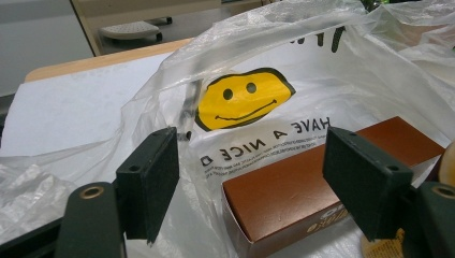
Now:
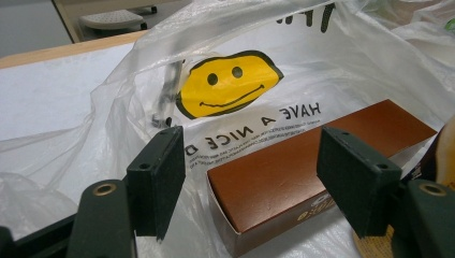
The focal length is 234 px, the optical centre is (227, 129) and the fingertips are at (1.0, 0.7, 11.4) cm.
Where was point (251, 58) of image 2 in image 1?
[265, 75]
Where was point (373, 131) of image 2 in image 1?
[383, 147]
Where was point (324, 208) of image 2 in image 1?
[333, 220]
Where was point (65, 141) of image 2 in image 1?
[100, 152]
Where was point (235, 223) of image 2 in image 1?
[248, 232]
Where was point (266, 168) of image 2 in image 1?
[278, 181]
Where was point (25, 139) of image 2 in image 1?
[69, 150]
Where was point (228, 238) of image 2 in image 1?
[240, 246]
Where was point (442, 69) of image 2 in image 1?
[448, 90]
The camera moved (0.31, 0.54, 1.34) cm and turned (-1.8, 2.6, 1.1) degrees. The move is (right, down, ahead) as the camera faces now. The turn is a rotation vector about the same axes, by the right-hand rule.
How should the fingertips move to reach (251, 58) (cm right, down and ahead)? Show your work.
Same point in image 1: (265, 75)
Lens distortion: small
Corrected for the turn = (265, 75) rotated by (1.8, -2.6, -1.1) degrees = (253, 67)
Parallax in y = 67 - 58 = 9 px, too small to triangulate
Depth ≈ 24.3 cm
Right of the camera = (x - centre x) * depth / focal length = (251 - 227) * 24.3 / 234 = 2.5 cm
Down from the camera = (y - centre y) * depth / focal length = (58 - 129) * 24.3 / 234 = -7.4 cm
Offset = (right, down, depth) - fingertips = (2.5, -7.4, 24.3) - (1.0, 0.7, 11.4) = (1.5, -8.1, 12.9) cm
Would the fingertips close on that exact spot? no
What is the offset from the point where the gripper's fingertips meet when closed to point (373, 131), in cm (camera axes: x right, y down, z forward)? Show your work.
Same point in image 1: (383, 147)
Lens distortion: small
Corrected for the turn = (383, 147) rotated by (1.8, -2.6, -1.1) degrees = (368, 136)
Parallax in x = 368 - 373 = -5 px, too small to triangulate
Depth ≈ 19.1 cm
Right of the camera = (x - centre x) * depth / focal length = (373 - 227) * 19.1 / 234 = 11.9 cm
Down from the camera = (y - centre y) * depth / focal length = (131 - 129) * 19.1 / 234 = 0.2 cm
Offset = (right, down, depth) - fingertips = (11.9, 0.2, 19.1) - (1.0, 0.7, 11.4) = (10.9, -0.5, 7.7) cm
Would the fingertips close on that exact spot? no
